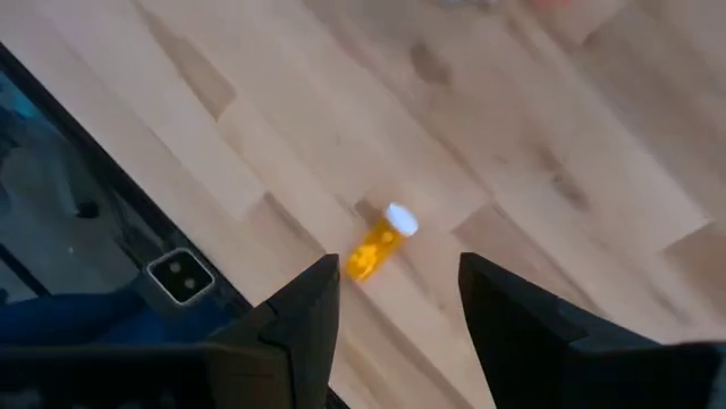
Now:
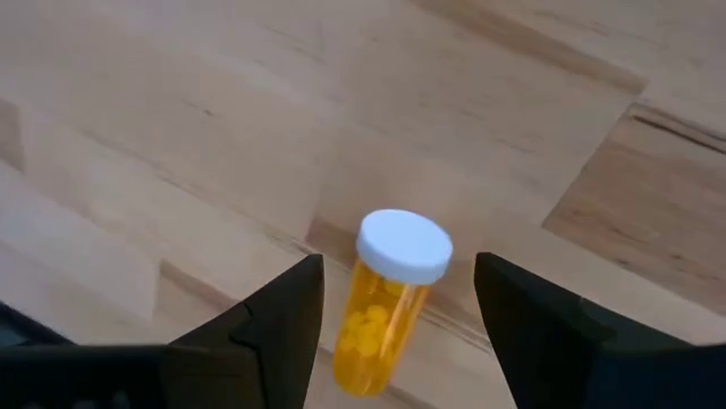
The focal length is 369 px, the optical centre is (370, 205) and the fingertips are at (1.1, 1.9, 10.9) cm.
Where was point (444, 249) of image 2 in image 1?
[415, 226]
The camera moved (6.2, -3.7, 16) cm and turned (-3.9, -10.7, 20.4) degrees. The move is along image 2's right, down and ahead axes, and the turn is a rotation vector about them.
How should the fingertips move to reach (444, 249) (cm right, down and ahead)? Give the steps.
In image 1: (415, 226)
Lens distortion: small
Corrected for the turn = (415, 226) rotated by (3.9, 10.7, -20.4) degrees = (486, 171)
Disparity in y = 171 - 249 = -78 px
Pixels from centre = 171 - 205 = -34 px
Depth = (focal length · move down - pixels from centre · move ahead) / disparity = (369 · (-3.7) - (-34) · 16) / (-78) = (-1365.3 - (-544)) / (-78) = -821.3 / (-78) = 10.5 cm
Right of the camera = (x - centre x) · depth / focal length = (444 - 370) · 10.5 / 369 = 2.1 cm
Down from the camera = (y - centre y) · depth / focal length = (249 - 205) · 10.5 / 369 = 1.3 cm
Offset = (right, down, depth) - fingertips = (2.1, 1.3, 10.5) - (1.1, 1.9, 10.9) = (1.0, -0.6, -0.4) cm
Between the fingers? yes
